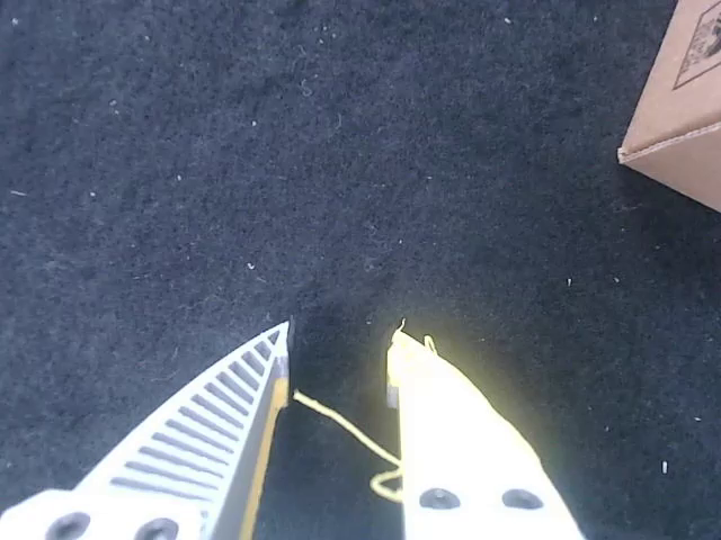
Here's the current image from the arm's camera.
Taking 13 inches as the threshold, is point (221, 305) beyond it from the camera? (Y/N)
N
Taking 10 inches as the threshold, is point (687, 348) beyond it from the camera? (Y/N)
N
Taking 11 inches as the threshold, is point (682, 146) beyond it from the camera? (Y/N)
N
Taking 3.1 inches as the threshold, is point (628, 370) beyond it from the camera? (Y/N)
Y
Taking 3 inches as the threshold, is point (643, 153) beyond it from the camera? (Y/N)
Y
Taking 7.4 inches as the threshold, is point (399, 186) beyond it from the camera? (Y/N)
N
